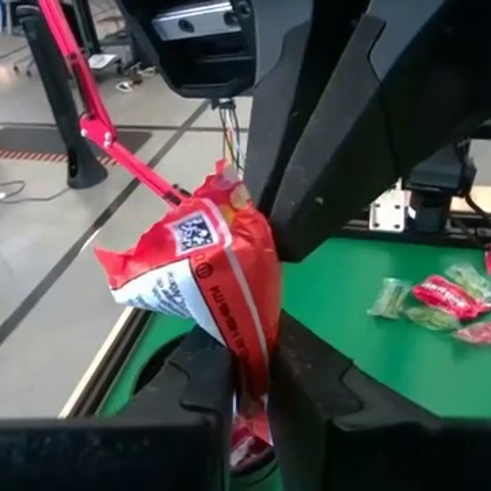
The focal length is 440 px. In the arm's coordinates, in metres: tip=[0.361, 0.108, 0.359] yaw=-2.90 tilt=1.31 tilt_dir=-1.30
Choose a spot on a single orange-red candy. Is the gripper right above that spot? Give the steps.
Single orange-red candy: pixel (206, 278)
Where the gripper would land: (247, 326)
Error right in the image ~ -0.006 m
Error up in the image ~ -0.017 m, ignoring height (the point only appears above the landing spot because of the viewpoint)
Image right, in the arm's axes = (cos(yaw), sin(yaw)) = (cos(-2.90), sin(-2.90)) = (-0.971, -0.239)
Image up, in the arm's axes = (-sin(yaw), cos(yaw)) = (0.239, -0.971)
Move = error right * image right + error up * image up = -0.006 * (-0.971, -0.239) + (-0.017) * (0.239, -0.971) = (0.002, 0.018) m
New position = tip + move = (0.361, 0.108) + (0.002, 0.018) = (0.363, 0.126) m
Distance to move = sqrt(0.002**2 + 0.018**2) = 0.018 m
Lined up (within 0.02 m)? 0.018 < 0.02, so yes
